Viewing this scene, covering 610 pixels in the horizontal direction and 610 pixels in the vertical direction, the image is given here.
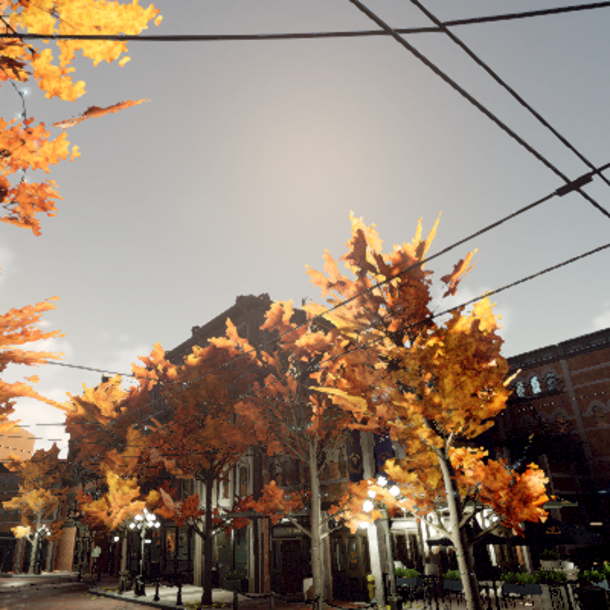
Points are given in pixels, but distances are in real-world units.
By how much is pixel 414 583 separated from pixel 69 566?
117ft

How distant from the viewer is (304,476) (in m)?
20.8

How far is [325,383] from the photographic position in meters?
17.1

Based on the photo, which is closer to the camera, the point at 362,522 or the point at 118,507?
the point at 362,522

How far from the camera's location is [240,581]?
2075 cm

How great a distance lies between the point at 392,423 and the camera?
40.9 feet

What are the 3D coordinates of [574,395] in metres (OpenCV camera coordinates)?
(15.51, 5.44, 29.13)

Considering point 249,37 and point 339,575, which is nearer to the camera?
point 249,37

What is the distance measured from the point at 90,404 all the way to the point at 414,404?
61.5ft

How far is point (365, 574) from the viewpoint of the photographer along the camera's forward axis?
17.2 meters

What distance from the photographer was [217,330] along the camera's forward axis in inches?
1127

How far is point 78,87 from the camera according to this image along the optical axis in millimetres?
7893

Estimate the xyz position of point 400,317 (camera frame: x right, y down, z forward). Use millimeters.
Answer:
(2264, 378, 12013)

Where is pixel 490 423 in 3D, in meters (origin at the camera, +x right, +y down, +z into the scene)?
(4.19, 2.76, 11.30)

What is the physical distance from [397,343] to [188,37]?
33.7 ft

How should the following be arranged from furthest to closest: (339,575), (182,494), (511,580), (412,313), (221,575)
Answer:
(182,494) > (221,575) > (339,575) > (511,580) > (412,313)

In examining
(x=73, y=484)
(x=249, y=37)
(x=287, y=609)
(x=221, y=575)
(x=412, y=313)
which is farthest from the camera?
(x=73, y=484)

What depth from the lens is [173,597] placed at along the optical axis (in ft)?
65.5

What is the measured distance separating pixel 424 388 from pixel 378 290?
10.3 ft

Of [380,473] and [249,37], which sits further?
[380,473]

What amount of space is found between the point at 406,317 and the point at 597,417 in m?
21.9

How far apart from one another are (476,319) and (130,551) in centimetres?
3043

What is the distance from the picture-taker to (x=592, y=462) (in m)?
27.5
